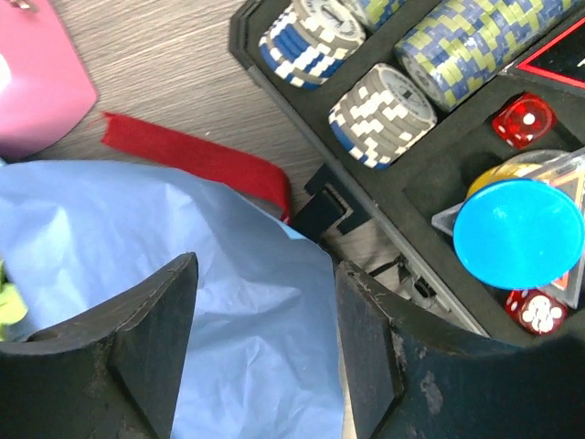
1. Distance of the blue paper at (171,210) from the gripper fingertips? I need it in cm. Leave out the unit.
7.3
